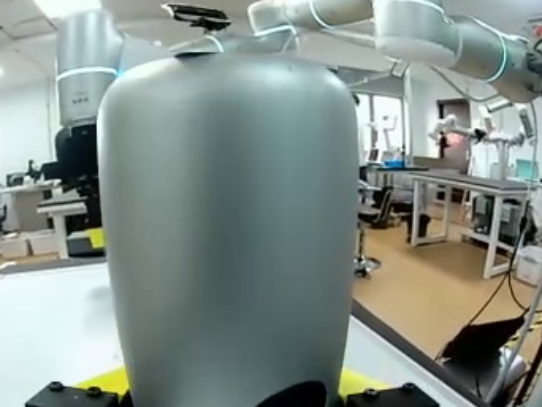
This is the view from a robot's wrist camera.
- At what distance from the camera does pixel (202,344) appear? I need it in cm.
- Around 6.0 cm.
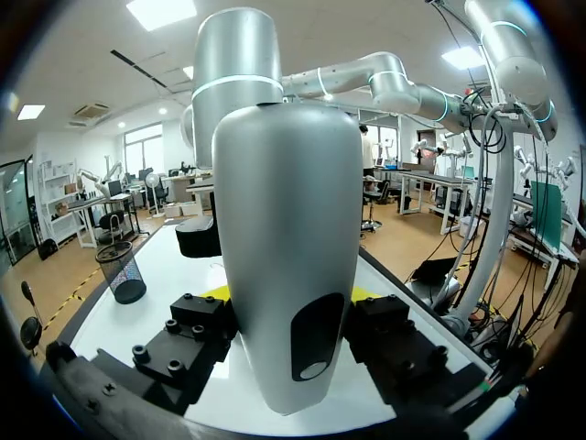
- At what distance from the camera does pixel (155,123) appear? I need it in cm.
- Around 425.0 cm.
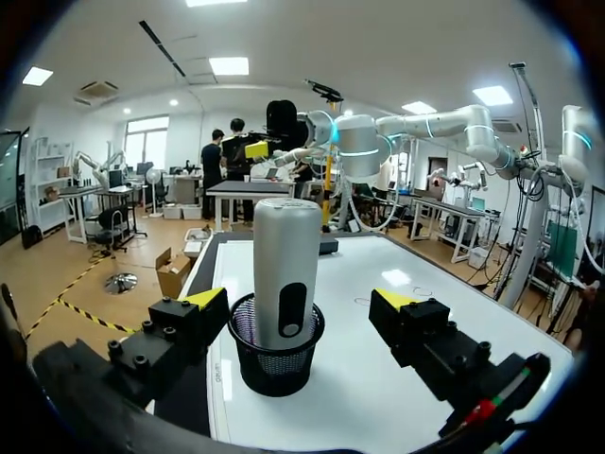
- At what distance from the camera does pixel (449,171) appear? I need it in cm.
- Around 472.2 cm.
